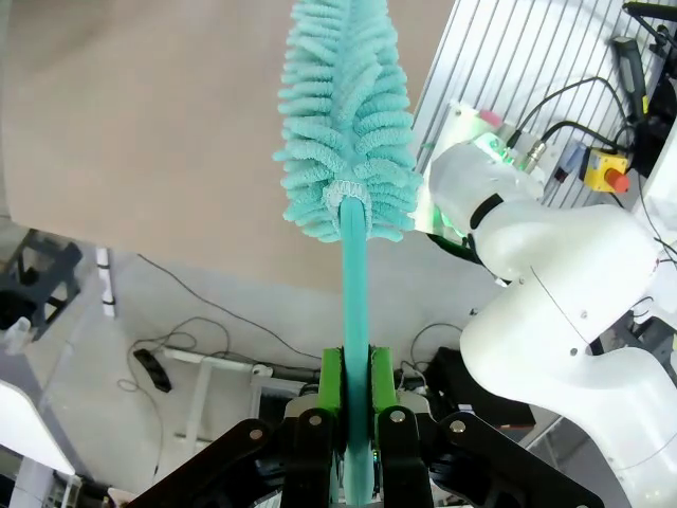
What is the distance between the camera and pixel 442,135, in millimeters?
~598 mm

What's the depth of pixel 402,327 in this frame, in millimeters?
~1846 mm

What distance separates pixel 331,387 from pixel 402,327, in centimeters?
~177.0 cm

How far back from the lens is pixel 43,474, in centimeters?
~256.4 cm

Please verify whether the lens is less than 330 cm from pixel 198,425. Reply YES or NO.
YES

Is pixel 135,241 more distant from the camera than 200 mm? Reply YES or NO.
YES

